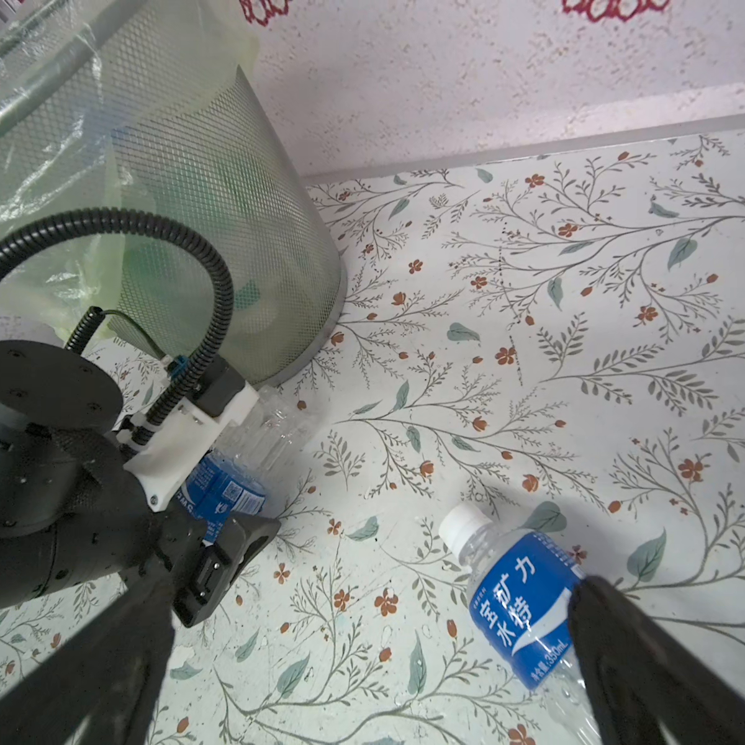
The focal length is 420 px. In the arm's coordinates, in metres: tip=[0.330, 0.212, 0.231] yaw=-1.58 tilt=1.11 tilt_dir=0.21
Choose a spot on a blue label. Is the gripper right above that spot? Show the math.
Blue label: pixel (521, 598)
Where the gripper would land: (502, 643)
Gap right in the picture ~ 0.014 m
Gap up in the picture ~ 0.017 m
Picture right, in the arm's axes = (cos(yaw), sin(yaw)) = (cos(-1.58), sin(-1.58)) = (-0.009, -1.000)
Picture up, in the arm's axes = (-sin(yaw), cos(yaw)) = (1.000, -0.009)
Move = gap right * picture right + gap up * picture up = 0.014 * (-0.009, -1.000) + 0.017 * (1.000, -0.009) = (0.017, -0.014) m
Goal = tip + move = (0.330, 0.212) + (0.017, -0.014) = (0.347, 0.198) m
Distance to move = sqrt(0.017**2 + (-0.014)**2) = 0.022 m
Lined up (within 0.02 m)? 0.022 >= 0.02, so no
